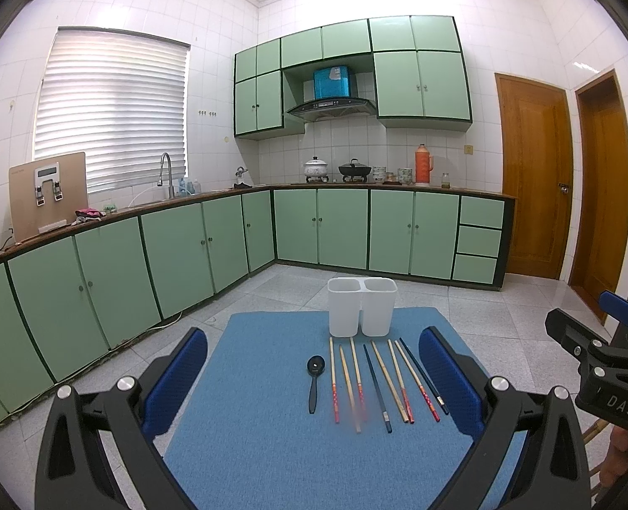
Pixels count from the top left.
Pixel (144, 101) appears at a camera distance of 1.46 m.
Looking at pixel (324, 279) and pixel (406, 413), the camera sits closer to pixel (406, 413).
Measured from the camera, pixel (155, 163) is 1.71 m away.
The distance from the camera to pixel (202, 325) comes out to 1.49 m.
The scene depth at pixel (442, 365) is 0.09 m.
